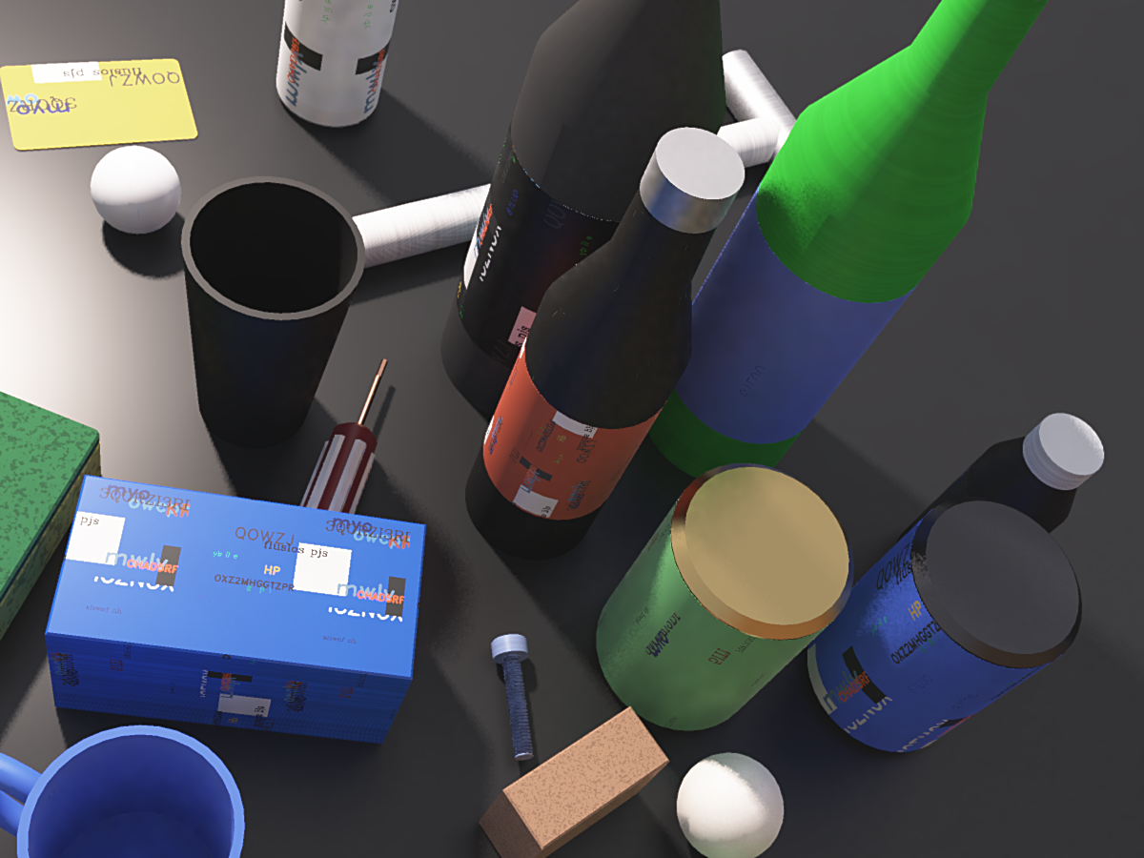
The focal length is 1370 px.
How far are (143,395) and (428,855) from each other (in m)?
0.235

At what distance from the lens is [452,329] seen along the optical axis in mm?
632

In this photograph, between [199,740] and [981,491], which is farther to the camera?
[981,491]

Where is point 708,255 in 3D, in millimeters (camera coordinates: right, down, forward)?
(73, -93, 734)

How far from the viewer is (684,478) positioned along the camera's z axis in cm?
65.5

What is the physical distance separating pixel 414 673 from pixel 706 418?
17.4 centimetres

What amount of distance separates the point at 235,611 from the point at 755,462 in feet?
0.868

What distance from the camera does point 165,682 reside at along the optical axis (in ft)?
1.632

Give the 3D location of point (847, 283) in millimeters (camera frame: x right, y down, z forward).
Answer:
(106, -56, 527)

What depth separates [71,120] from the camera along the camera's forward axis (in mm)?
667

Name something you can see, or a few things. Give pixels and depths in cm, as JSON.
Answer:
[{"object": "can", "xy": [945, 625], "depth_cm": 52.0}, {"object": "ball", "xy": [729, 806], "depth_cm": 53.1}]

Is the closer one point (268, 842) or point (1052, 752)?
point (268, 842)

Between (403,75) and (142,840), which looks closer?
(142,840)

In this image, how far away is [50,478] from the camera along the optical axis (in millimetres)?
534

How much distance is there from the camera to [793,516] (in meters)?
0.524

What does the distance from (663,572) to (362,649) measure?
4.54 inches

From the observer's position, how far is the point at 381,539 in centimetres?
51.5

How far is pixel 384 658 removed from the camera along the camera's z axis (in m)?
0.491
